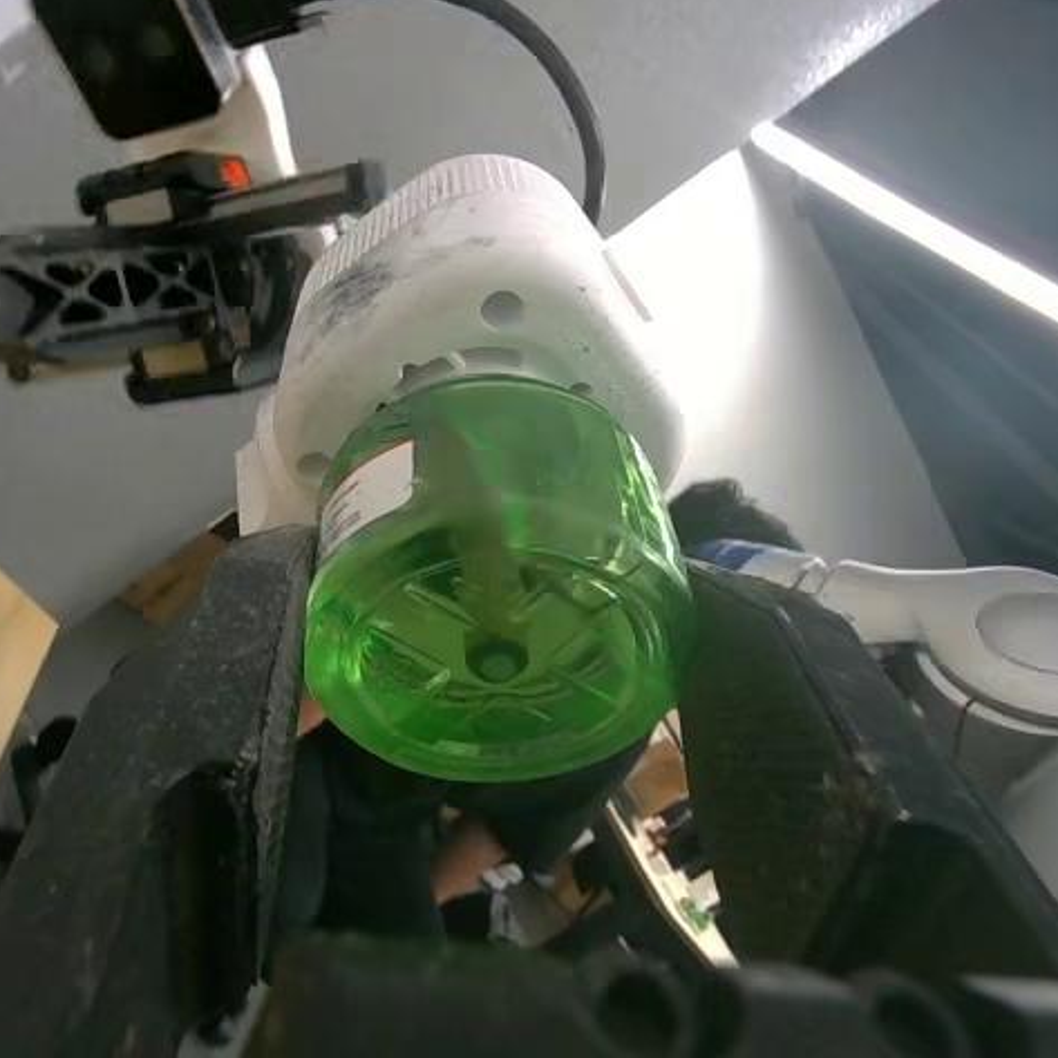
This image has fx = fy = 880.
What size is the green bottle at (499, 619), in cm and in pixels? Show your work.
True size ≈ 4.9 cm
Opposite edges: (499, 376), (499, 779)
Apparent size = 779 − 376 = 403 px
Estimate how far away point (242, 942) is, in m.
0.067
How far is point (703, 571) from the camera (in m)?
0.094
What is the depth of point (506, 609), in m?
0.092
